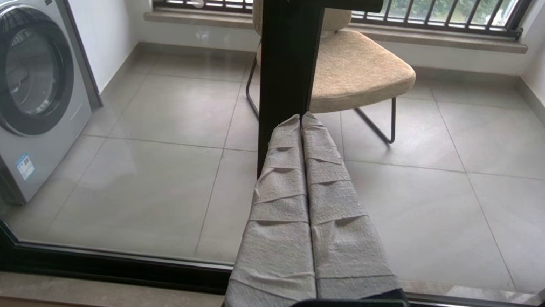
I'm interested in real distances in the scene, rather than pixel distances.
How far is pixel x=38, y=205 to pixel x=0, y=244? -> 0.29 m.
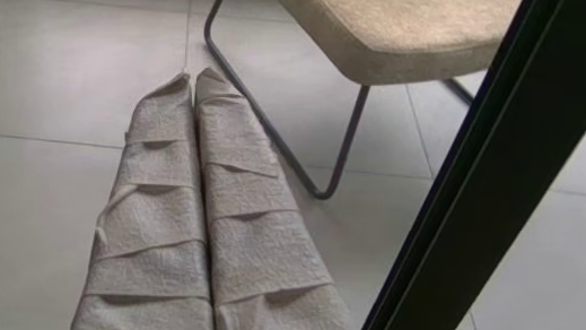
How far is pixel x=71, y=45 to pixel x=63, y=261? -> 0.68 m.
